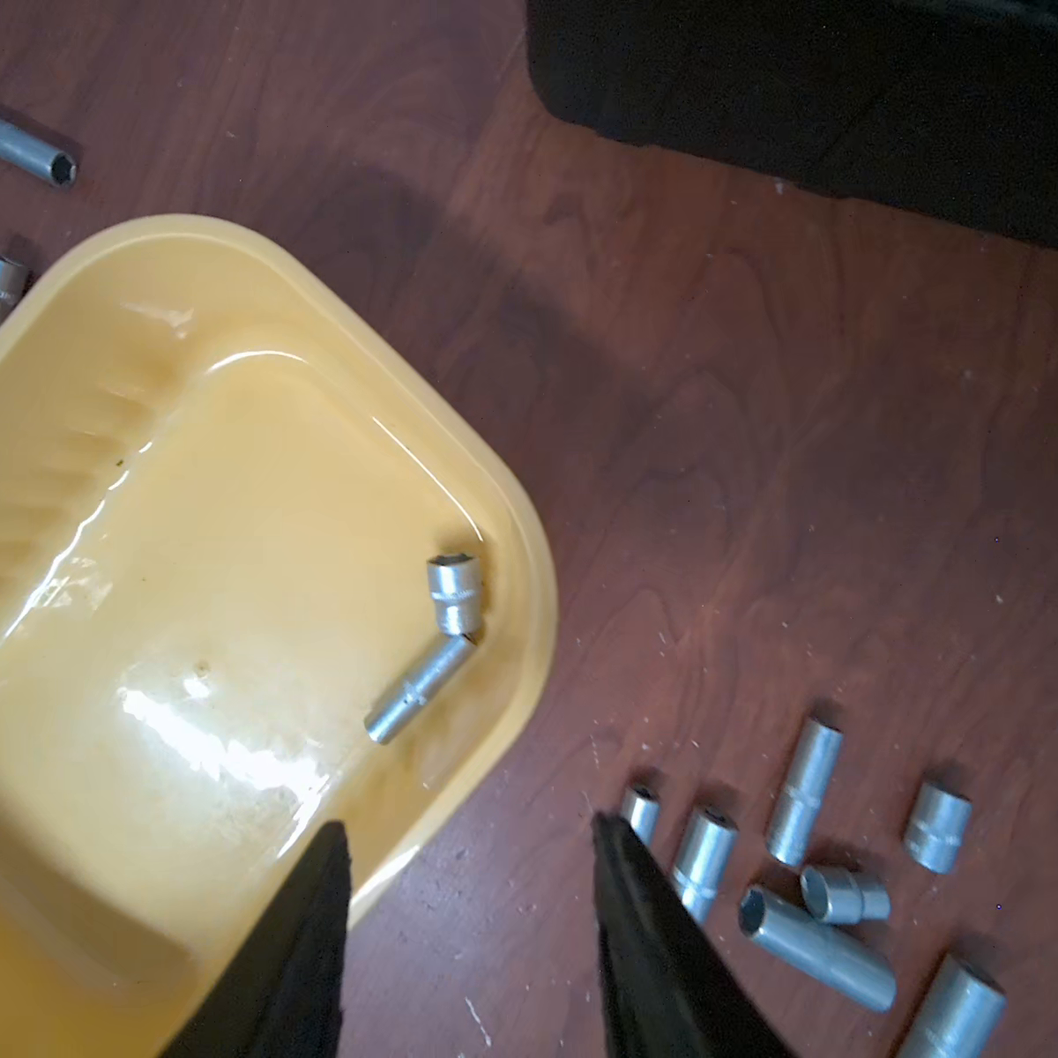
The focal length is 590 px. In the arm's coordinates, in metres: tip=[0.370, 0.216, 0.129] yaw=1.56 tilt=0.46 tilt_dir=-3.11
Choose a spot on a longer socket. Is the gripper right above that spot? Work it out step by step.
Longer socket: at (420, 688)
Spot straight below the gripper: (492, 738)
Error right in the image ≈ -0.025 m
Error up in the image ≈ -0.003 m
Image right, in the arm's axes = (cos(yaw), sin(yaw)) = (cos(1.56), sin(1.56)) = (0.011, 1.000)
Image up, in the arm's axes = (-sin(yaw), cos(yaw)) = (-1.000, 0.011)
Move = error right * image right + error up * image up = -0.025 * (0.011, 1.000) + (-0.003) * (-1.000, 0.011) = (0.003, -0.025) m
New position = tip + move = (0.370, 0.216) + (0.003, -0.025) = (0.373, 0.191) m
Length of the move = sqrt(0.003^2 + (-0.025)^2) = 0.025 m
Lined up (within 0.02 m)? 0.025 >= 0.02, so no
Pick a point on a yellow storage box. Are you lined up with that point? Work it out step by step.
Yellow storage box: at (24, 415)
Spot straight below the gripper: (492, 738)
Error right in the image ≈ -0.138 m
Error up in the image ≈ 0.078 m
Image right, in the arm's axes = (cos(yaw), sin(yaw)) = (cos(1.56), sin(1.56)) = (0.011, 1.000)
Image up, in the arm's axes = (-sin(yaw), cos(yaw)) = (-1.000, 0.011)
Move = error right * image right + error up * image up = -0.138 * (0.011, 1.000) + 0.078 * (-1.000, 0.011) = (-0.080, -0.137) m
New position = tip + move = (0.370, 0.216) + (-0.080, -0.137) = (0.290, 0.079) m
Length of the move = sqrt((-0.080)^2 + (-0.137)^2) = 0.159 m
Lined up (within 0.02 m)? 0.159 >= 0.02, so no
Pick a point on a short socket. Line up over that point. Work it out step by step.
Short socket: at (455, 597)
Spot straight below the gripper: (492, 738)
Error right in the image ≈ -0.013 m
Error up in the image ≈ 0.027 m
Image right, in the arm's axes = (cos(yaw), sin(yaw)) = (cos(1.56), sin(1.56)) = (0.011, 1.000)
Image up, in the arm's axes = (-sin(yaw), cos(yaw)) = (-1.000, 0.011)
Move = error right * image right + error up * image up = -0.013 * (0.011, 1.000) + 0.027 * (-1.000, 0.011) = (-0.027, -0.013) m
New position = tip + move = (0.370, 0.216) + (-0.027, -0.013) = (0.343, 0.203) m
Length of the move = sqrt((-0.027)^2 + (-0.013)^2) = 0.030 m
Lined up already (within 0.02 m)? 0.030 >= 0.02, so no
